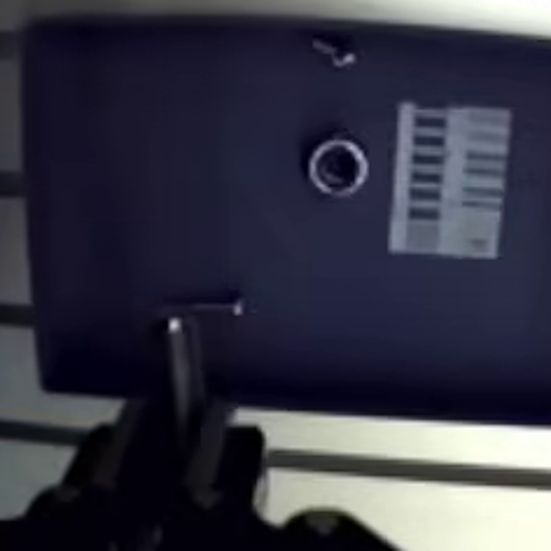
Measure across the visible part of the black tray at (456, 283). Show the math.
Physical span ≈ 12.9 cm
Opposite edges: (340, 409), (367, 27)
Apparent span = √((367 - 340)² + (409 - 27)²) = 383 px
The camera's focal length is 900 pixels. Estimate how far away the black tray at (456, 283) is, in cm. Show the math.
Distance = focal length × physical span / apparent span = 900 × 12.9 / 383 = 30.3 cm
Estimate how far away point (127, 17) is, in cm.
25.2
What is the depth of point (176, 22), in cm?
24.9
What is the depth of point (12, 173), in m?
0.302
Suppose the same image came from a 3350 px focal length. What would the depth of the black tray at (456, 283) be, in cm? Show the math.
Distance = focal length × physical span / apparent span = 3350 × 12.9 / 383 = 112.8 cm
